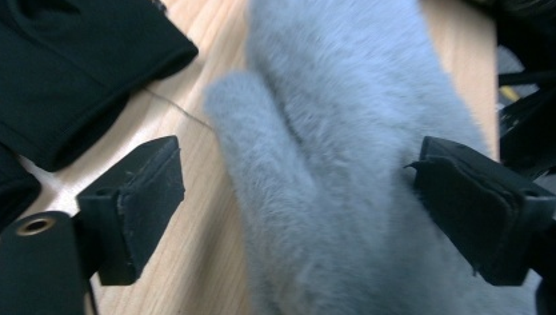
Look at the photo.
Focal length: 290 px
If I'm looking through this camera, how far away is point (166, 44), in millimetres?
roughly 140 mm

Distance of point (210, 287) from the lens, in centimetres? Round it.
roughly 12 cm

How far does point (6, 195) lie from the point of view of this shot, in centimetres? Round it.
roughly 10 cm

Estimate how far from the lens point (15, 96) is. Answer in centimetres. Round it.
roughly 11 cm

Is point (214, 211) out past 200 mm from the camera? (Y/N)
N

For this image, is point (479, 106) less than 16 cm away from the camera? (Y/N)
N

